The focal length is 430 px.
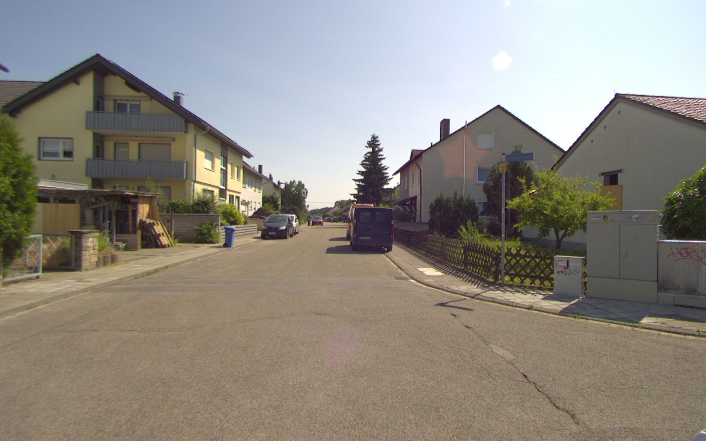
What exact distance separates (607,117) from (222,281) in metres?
15.7

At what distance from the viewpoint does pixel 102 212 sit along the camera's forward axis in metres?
20.1

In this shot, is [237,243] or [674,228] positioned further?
[237,243]

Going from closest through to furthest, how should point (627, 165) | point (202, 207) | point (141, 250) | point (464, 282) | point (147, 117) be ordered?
point (464, 282), point (627, 165), point (141, 250), point (202, 207), point (147, 117)

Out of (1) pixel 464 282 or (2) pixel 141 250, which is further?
(2) pixel 141 250

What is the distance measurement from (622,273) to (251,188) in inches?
2010

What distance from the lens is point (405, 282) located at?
982 cm

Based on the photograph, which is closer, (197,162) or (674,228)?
(674,228)

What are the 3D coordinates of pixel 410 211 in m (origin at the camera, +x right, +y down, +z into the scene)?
(4.71, -0.74, 34.86)

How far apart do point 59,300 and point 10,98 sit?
2778cm

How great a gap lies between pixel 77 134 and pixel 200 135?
7115 millimetres

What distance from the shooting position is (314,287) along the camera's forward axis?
893cm

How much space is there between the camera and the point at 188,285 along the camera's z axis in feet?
30.3

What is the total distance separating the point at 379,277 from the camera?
34.0 feet

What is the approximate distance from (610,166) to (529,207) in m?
7.14

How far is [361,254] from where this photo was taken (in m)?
17.0

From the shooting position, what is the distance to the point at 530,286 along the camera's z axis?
8837 mm

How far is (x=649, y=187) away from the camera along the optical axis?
14.4 m

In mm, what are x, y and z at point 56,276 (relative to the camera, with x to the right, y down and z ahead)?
(-6728, 1235, 10028)

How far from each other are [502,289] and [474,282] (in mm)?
874

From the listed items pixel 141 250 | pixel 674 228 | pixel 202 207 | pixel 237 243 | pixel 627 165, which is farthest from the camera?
pixel 202 207

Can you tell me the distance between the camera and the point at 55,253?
12.2 m

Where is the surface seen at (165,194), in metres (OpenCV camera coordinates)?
(-12.39, -1.69, 28.83)
